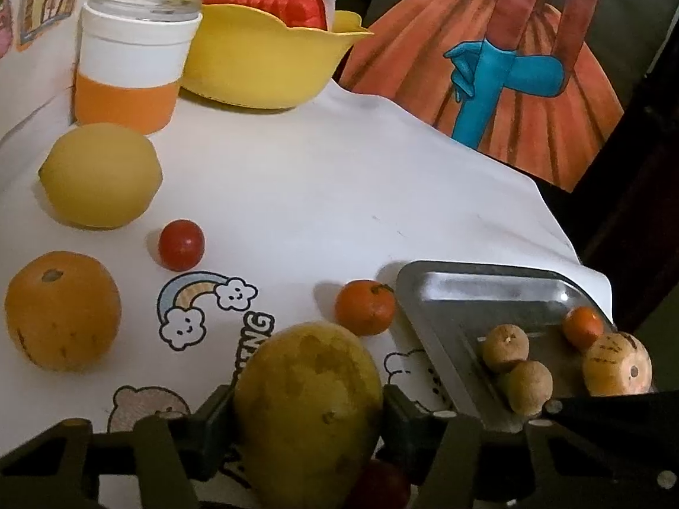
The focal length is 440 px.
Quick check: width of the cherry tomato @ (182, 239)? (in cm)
2.3

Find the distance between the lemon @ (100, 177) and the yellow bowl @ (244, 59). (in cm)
18.8

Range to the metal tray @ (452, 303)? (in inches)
10.6

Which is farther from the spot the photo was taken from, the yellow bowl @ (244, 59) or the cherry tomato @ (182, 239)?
yellow bowl

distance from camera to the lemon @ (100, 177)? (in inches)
7.3

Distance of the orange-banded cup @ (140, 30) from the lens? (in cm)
22.4

